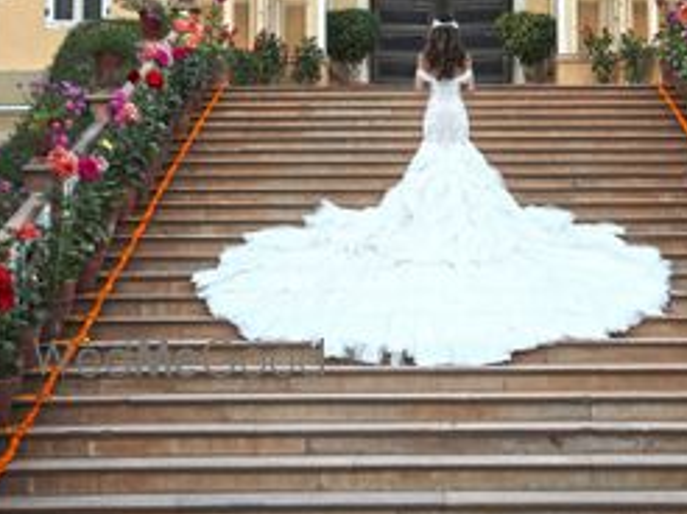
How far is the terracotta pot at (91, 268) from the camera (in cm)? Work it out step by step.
Endpoints: (100, 250), (82, 293)
Actual size: about 33.8 cm
Size in the image = sqrt((100 - 82)^2 + (293 - 250)^2) = 47 px
Focal length: about 1560 px
Depth = focal length * actual size / size in the image = 1560 * 33.8 / 47 = 1121.9 cm
